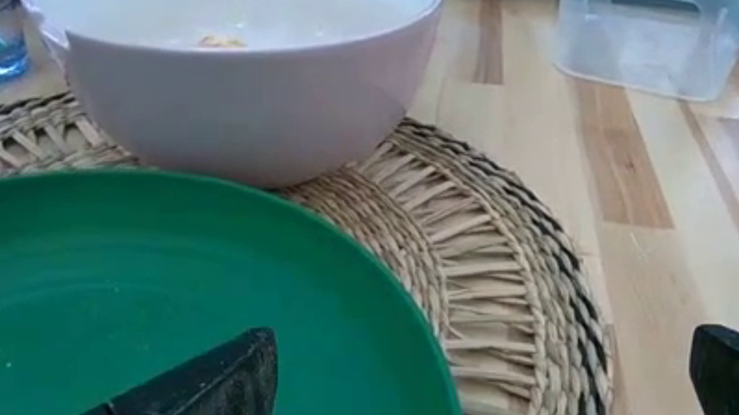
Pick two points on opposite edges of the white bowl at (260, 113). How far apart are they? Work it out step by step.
True size ≈ 15.8 cm
Edges: (35, 25), (420, 80)
Apparent size = sqrt((420 - 35)^2 + (80 - 25)^2) = 389 px
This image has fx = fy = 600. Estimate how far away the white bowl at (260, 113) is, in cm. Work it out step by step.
Depth = focal length * true size / apparent size = 600 * 15.8 / 389 = 24.4 cm
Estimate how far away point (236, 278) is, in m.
0.239
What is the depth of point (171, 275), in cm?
24.0
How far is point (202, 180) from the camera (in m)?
0.241
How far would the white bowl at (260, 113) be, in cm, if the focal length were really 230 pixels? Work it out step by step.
Depth = focal length * true size / apparent size = 230 * 15.8 / 389 = 9.3 cm
